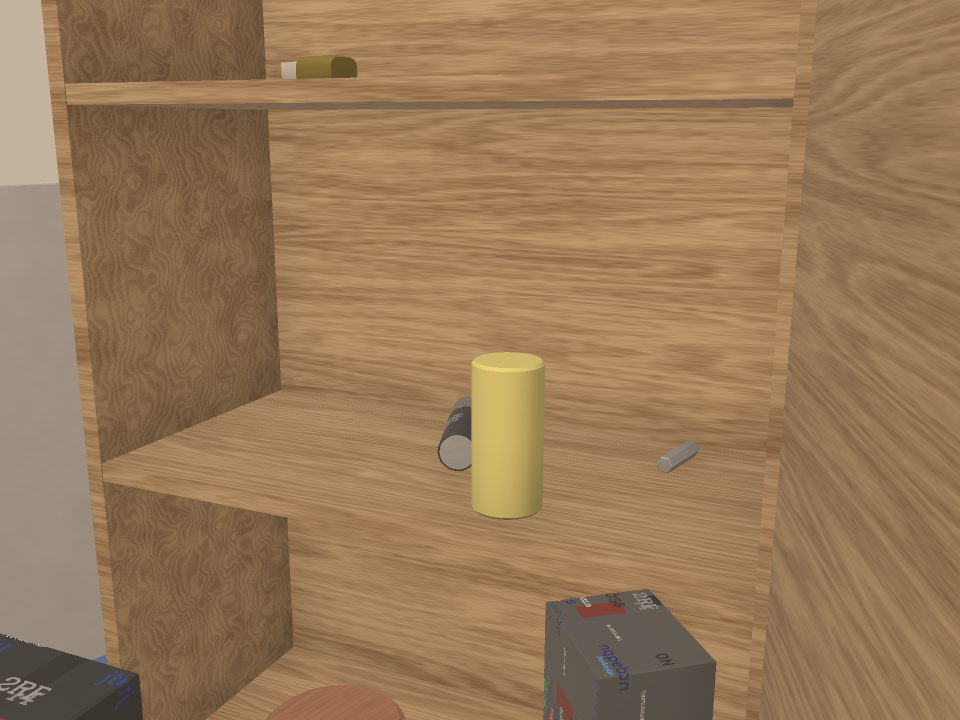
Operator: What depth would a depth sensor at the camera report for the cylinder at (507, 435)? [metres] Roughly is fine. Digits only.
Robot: 0.43
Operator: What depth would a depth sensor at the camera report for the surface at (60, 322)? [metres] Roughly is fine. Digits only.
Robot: 0.97
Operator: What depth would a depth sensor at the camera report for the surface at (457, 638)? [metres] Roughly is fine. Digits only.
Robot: 0.64
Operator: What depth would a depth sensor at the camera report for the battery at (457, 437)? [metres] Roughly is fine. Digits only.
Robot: 0.50
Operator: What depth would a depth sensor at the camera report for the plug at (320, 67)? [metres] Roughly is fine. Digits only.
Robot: 0.49
